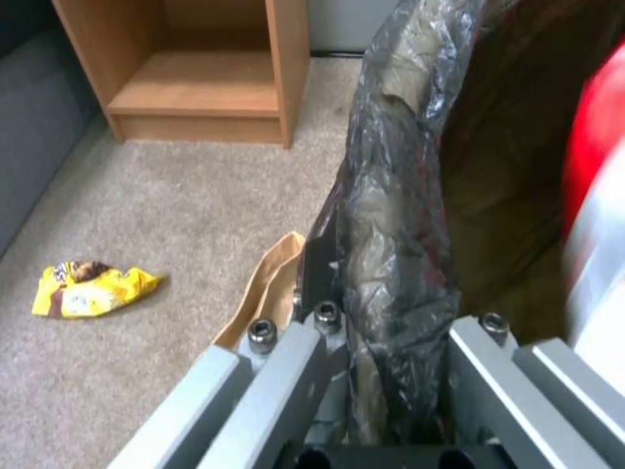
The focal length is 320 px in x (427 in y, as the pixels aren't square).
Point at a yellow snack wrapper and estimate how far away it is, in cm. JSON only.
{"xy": [77, 288], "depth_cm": 46.3}
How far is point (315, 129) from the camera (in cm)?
68.8
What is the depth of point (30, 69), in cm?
59.0
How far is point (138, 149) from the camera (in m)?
0.69
